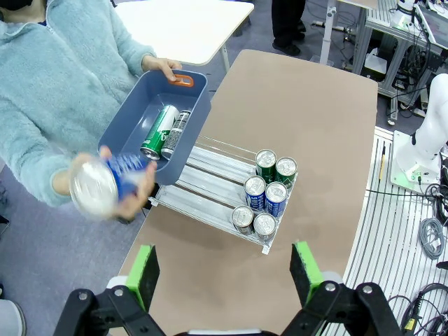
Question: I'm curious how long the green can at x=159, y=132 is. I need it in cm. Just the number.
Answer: 14

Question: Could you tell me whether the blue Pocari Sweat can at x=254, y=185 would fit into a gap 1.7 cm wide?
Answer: no

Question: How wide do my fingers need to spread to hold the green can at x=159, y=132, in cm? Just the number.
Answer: 4

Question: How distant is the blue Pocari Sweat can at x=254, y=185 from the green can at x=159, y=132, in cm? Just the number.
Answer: 25

